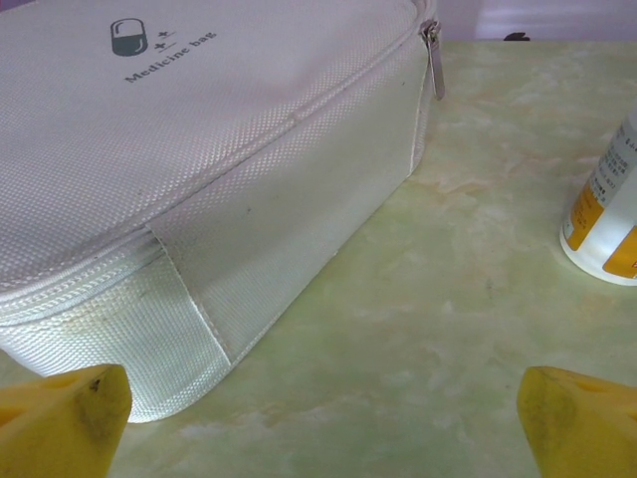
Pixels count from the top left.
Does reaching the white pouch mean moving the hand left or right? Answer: Left.
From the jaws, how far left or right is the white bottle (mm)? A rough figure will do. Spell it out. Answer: One hundred twenty-eight millimetres right.
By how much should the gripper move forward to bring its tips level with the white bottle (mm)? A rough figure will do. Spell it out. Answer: Ninety-three millimetres.
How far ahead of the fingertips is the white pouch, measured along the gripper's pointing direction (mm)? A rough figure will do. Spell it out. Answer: Fifty-eight millimetres.
